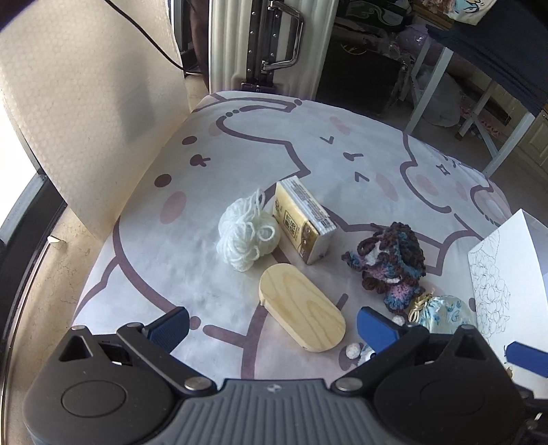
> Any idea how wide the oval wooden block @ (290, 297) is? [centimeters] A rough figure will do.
5 cm
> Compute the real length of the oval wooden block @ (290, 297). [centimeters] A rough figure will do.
9 cm
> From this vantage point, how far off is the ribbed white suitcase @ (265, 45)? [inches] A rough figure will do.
14 in
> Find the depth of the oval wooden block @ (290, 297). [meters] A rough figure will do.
0.22 m
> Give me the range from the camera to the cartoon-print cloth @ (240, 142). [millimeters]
349 mm
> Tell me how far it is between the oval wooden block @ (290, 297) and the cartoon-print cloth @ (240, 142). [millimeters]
244 mm
